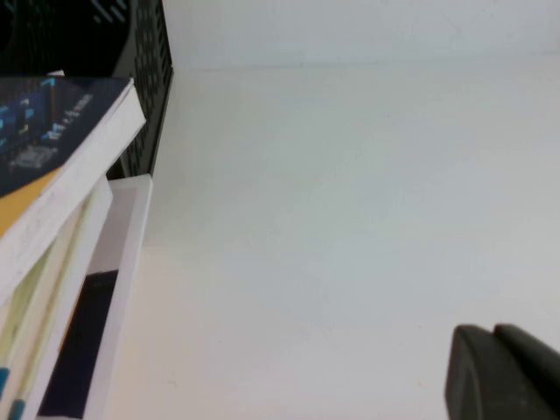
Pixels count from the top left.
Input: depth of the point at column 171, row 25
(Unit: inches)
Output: 21.3 inches
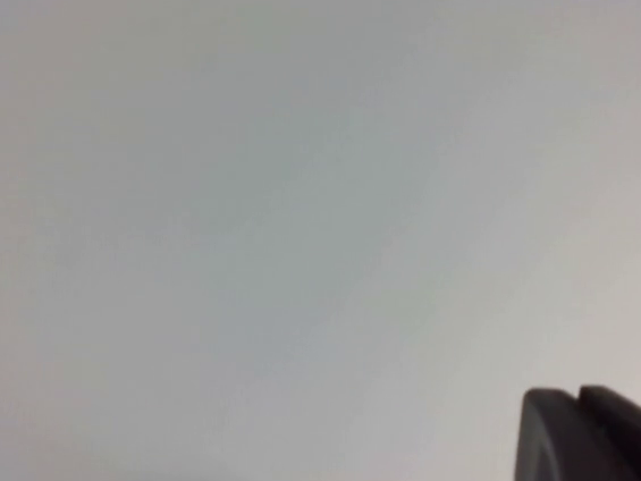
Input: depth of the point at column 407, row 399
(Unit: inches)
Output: 21.9 inches
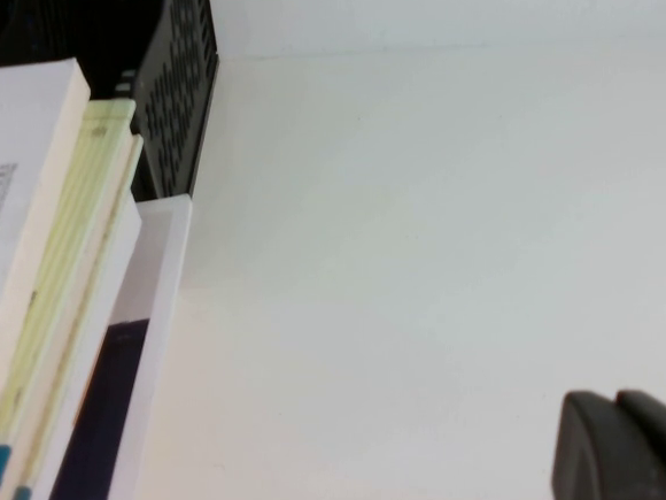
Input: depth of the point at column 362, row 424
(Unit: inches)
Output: 11.9 inches
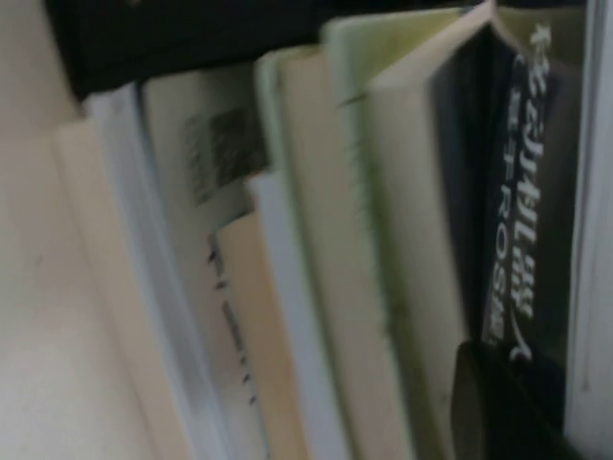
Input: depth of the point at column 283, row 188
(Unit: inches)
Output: 6.8 inches
